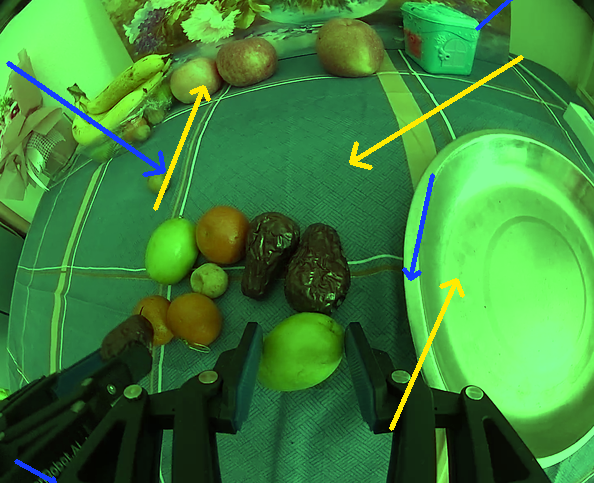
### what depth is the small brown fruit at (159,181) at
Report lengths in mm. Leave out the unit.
216

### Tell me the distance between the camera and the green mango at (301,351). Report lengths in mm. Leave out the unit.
110

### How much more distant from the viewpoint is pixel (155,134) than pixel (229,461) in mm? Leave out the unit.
174

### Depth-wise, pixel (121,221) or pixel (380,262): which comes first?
pixel (380,262)

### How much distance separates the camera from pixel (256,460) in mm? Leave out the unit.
113

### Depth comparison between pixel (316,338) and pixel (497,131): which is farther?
pixel (497,131)

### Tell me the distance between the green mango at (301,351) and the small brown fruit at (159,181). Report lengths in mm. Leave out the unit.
205

